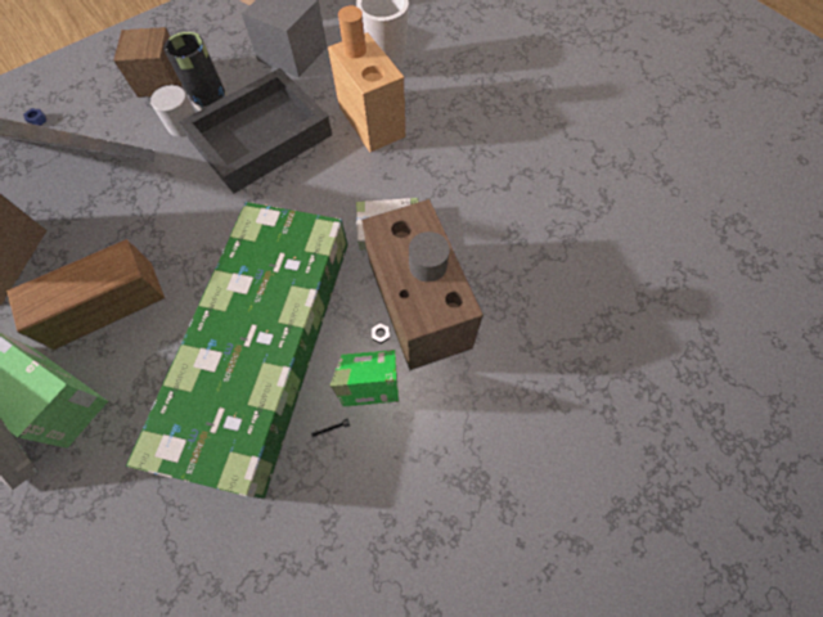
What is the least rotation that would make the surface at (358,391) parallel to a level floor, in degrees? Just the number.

90

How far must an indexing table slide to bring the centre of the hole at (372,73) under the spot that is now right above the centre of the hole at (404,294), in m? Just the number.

0.208

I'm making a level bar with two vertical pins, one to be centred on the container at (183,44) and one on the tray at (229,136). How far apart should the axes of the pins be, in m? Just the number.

0.079

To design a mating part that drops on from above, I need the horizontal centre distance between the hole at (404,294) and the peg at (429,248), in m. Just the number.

0.027

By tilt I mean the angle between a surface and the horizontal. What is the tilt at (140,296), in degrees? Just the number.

90

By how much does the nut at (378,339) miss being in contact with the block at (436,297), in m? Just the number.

0.004

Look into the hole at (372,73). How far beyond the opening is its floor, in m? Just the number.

0.007

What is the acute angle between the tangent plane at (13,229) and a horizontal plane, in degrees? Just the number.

90

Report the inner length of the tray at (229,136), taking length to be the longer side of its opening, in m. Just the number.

0.094

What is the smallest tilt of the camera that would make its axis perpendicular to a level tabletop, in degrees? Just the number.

25

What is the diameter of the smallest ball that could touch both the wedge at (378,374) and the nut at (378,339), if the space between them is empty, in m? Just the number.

0.005

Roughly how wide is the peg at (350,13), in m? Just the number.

0.020

